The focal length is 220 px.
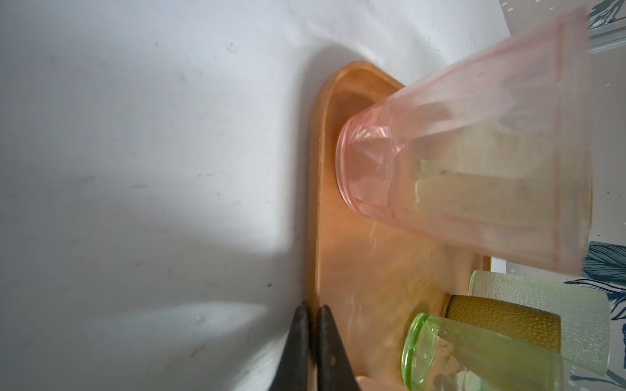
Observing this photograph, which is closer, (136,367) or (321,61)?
(136,367)

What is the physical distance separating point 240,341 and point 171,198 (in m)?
0.056

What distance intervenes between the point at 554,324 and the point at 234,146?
27.0 centimetres

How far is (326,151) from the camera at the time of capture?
10.0 cm

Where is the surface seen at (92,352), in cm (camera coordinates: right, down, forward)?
(-5.5, 3.8, 5.5)

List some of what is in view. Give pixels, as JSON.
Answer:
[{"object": "green glass", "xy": [475, 355]}, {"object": "dark brown glass", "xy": [501, 318]}, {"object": "frosted cream glass", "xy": [548, 305]}, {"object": "pink glass", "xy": [457, 162]}]

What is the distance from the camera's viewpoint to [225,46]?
0.235ft

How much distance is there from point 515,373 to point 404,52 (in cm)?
20.0

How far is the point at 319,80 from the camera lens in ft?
0.327

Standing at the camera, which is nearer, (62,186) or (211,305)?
(62,186)

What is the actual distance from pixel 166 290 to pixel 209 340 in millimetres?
23

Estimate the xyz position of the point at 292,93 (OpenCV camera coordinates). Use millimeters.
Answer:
(-8, -37, 90)

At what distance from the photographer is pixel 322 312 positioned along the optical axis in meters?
0.087

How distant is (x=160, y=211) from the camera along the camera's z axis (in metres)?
0.063

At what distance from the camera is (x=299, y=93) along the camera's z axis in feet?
0.305

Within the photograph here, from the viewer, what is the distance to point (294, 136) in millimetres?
92

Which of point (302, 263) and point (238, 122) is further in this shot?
point (302, 263)

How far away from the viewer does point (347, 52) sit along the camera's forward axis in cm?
11.3
